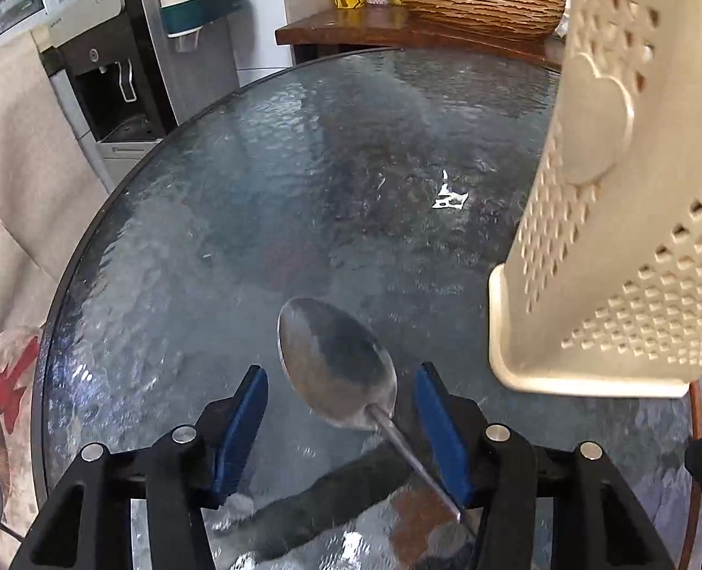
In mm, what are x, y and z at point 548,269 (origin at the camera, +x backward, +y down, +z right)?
(-90, -5, 61)

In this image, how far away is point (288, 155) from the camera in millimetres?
221

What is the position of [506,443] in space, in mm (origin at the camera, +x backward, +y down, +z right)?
(-69, 39, 39)

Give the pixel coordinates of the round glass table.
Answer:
(288, 163)

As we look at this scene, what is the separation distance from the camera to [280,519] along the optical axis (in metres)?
0.10

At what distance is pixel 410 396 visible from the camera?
125 mm

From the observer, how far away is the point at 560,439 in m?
0.11

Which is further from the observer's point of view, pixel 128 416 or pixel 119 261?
pixel 119 261

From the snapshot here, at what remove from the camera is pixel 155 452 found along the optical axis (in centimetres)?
6.3

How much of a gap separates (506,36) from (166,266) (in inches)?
26.40

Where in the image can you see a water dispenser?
[109,71]

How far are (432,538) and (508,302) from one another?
0.327 ft

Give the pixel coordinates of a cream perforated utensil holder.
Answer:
(641, 244)

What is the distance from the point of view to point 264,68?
2.187ft

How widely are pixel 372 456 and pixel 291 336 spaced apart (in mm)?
61

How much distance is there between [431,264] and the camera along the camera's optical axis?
6.36 inches

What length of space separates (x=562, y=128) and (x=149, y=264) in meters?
0.21

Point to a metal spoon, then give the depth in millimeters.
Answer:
[337,363], 134 millimeters

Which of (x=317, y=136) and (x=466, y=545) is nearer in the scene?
(x=466, y=545)

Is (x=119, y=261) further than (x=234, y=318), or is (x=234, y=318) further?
(x=119, y=261)

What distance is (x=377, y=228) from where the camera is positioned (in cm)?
17.6
